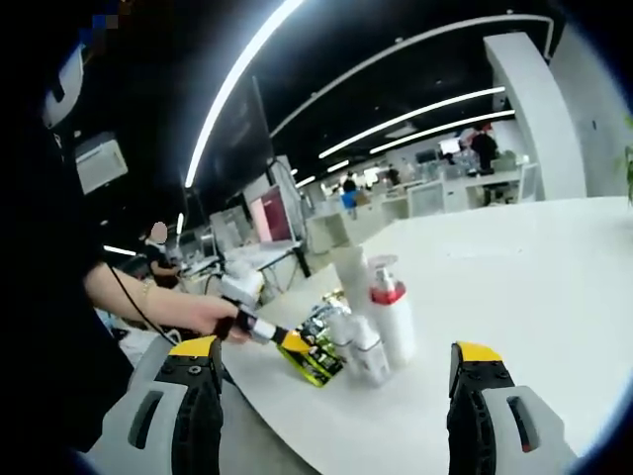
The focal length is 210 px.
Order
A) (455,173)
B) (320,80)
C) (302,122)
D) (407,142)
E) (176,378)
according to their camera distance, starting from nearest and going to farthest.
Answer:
(176,378), (320,80), (455,173), (302,122), (407,142)

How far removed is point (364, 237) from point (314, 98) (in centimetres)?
245.0

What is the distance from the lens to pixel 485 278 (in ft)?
1.165

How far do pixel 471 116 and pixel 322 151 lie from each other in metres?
4.227

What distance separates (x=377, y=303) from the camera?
0.786 ft

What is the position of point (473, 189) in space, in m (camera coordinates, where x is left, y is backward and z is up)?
(-1.772, -2.039, 0.681)

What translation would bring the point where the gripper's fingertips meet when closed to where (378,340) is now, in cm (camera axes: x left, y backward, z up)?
(-4.7, -9.5, -5.7)

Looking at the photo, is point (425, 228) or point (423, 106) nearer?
point (425, 228)

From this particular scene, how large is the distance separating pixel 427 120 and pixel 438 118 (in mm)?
334

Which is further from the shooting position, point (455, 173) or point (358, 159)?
point (358, 159)

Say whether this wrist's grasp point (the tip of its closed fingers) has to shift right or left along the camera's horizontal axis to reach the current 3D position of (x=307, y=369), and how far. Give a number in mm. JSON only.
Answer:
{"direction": "left", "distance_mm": 45}

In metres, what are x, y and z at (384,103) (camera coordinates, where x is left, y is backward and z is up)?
(-1.157, -3.485, 2.937)

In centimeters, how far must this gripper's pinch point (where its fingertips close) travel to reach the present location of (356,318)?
10.5

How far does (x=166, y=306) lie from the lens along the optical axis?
24.0 cm

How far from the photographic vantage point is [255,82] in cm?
52.2

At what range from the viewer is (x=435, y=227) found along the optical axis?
2.762 feet

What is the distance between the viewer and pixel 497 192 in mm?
2139

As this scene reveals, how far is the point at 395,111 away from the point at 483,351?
16.824ft

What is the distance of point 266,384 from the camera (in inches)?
11.60

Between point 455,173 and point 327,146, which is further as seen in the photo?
point 327,146

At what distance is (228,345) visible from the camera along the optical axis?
455mm

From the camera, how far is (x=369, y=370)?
22.4 cm

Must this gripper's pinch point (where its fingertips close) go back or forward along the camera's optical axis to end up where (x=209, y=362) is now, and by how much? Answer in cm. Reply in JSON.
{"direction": "back", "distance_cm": 5.3}

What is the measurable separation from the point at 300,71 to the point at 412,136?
3554 mm

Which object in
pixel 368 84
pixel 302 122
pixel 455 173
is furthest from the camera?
pixel 302 122

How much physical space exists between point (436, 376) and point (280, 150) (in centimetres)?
539.9

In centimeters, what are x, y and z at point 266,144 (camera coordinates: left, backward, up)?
(19.4, -58.1, 31.4)
